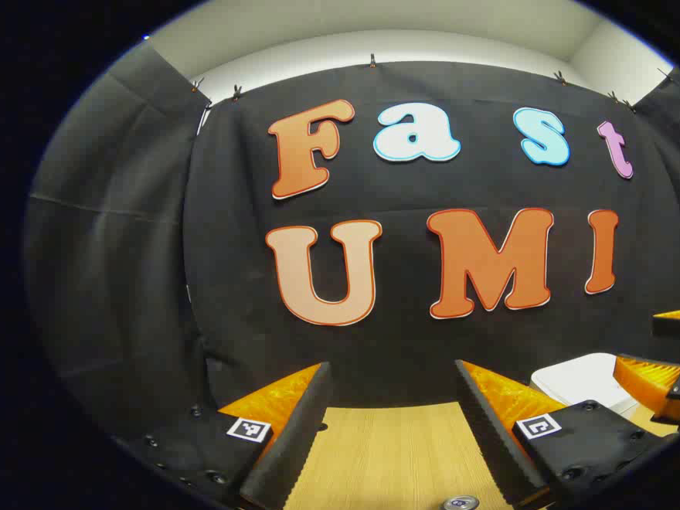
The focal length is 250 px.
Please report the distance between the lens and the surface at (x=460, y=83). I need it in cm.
The depth is 55.2 cm.
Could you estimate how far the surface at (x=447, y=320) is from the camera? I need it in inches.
20.7 in.
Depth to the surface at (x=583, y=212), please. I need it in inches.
That's 17.0 in.
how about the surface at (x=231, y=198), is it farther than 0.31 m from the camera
Yes.
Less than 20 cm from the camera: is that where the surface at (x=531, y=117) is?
No.
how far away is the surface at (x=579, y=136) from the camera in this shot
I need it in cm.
Estimated at 41.6 cm.
